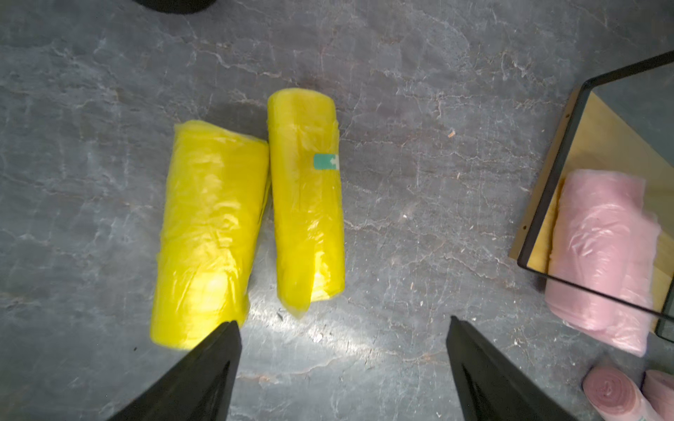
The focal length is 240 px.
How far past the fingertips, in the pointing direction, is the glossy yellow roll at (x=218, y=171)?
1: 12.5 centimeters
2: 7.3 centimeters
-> 2: 7.3 centimeters
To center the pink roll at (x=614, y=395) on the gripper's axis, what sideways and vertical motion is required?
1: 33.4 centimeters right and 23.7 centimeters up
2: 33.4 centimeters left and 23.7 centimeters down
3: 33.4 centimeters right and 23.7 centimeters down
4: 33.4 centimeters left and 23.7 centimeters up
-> 3: 33.4 centimeters right and 23.7 centimeters down
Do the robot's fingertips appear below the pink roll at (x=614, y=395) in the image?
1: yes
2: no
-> 2: no
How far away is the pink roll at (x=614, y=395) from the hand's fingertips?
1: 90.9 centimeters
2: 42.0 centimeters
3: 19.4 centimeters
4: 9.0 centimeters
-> 2: 42.0 centimeters
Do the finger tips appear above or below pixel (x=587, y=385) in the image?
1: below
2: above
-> 2: above
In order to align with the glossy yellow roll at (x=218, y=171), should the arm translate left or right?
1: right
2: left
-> 2: left
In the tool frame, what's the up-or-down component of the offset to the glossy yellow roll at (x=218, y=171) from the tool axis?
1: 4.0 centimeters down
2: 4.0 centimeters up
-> 2: 4.0 centimeters up
